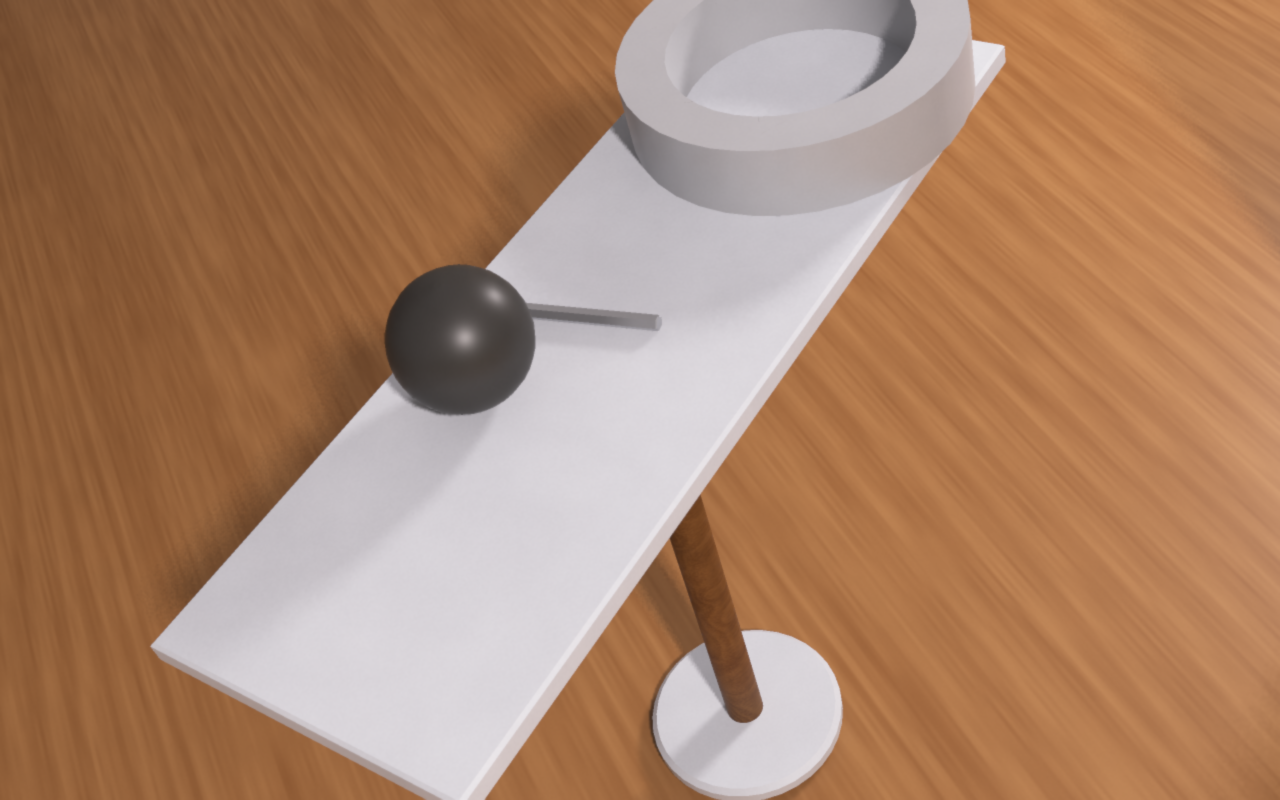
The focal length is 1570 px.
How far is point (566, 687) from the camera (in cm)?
62.0
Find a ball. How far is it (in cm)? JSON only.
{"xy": [460, 339], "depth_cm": 39.7}
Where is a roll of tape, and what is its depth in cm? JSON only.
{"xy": [796, 145], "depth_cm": 43.5}
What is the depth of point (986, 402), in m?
0.673
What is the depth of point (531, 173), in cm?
85.3
